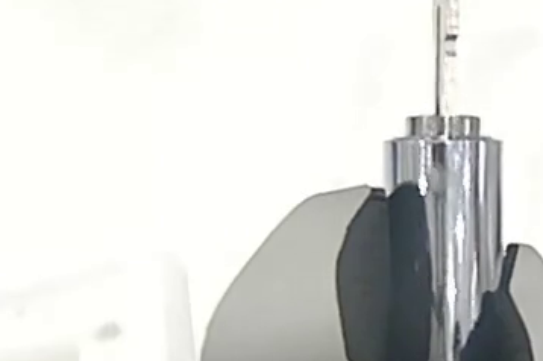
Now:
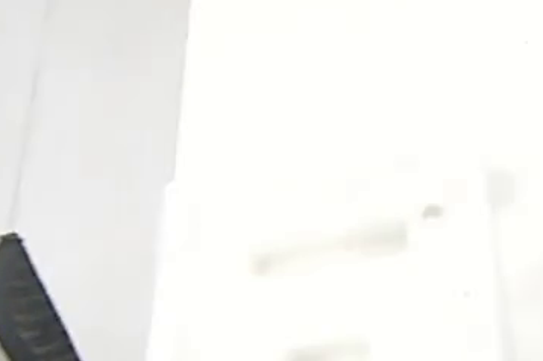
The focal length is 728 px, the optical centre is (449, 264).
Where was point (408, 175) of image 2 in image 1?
[84, 289]
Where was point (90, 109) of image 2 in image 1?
out of view
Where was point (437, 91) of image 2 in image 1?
[133, 187]
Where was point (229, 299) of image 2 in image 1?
out of view
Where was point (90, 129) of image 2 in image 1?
out of view
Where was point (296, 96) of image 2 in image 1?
out of view
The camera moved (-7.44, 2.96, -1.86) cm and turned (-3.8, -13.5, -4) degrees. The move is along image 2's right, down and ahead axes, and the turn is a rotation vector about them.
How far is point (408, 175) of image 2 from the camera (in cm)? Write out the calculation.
Match in image 1: (84, 289)
Lens distortion: too large to triangulate
Estimated depth ≈ 43.3 cm
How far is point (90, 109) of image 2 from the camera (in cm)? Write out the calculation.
Match in image 1: out of view, so can't triangulate
Estimated depth ≈ 140.3 cm
